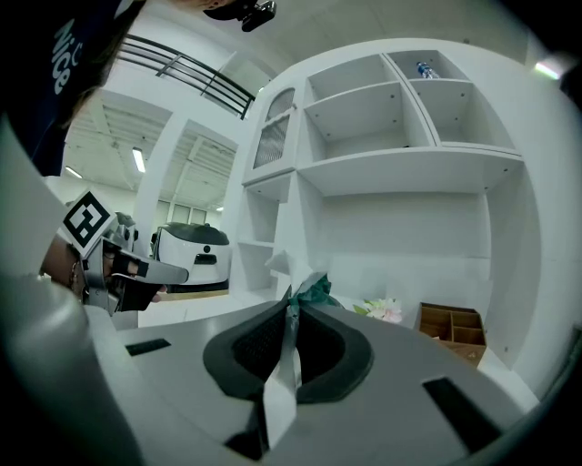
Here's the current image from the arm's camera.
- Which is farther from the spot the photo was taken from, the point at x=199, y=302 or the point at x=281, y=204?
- the point at x=281, y=204
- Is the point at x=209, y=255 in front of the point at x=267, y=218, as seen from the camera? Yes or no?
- no
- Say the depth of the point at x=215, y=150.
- 2.001 m
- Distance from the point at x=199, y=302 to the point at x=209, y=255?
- 0.529 m
